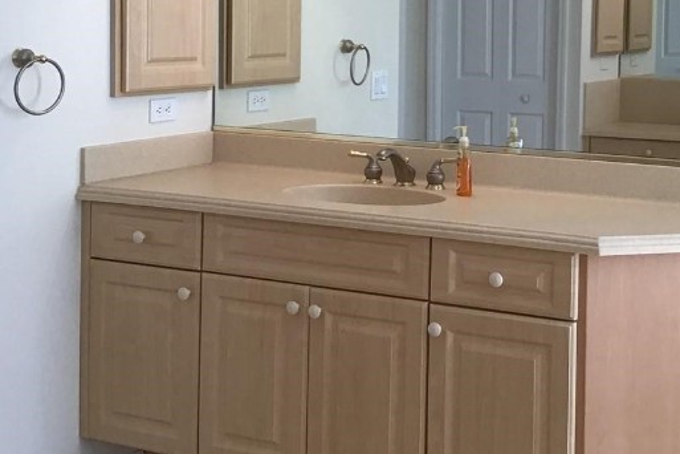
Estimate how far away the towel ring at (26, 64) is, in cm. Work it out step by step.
Endpoints: (30, 48), (30, 116)
Real size ≈ 17.5 cm
Size in the image = 116 - 48 = 68 px
Focal length ≈ 1210 px
Distance from the camera = focal length * real size / size in the image = 1210 * 17.5 / 68 = 311.4 cm
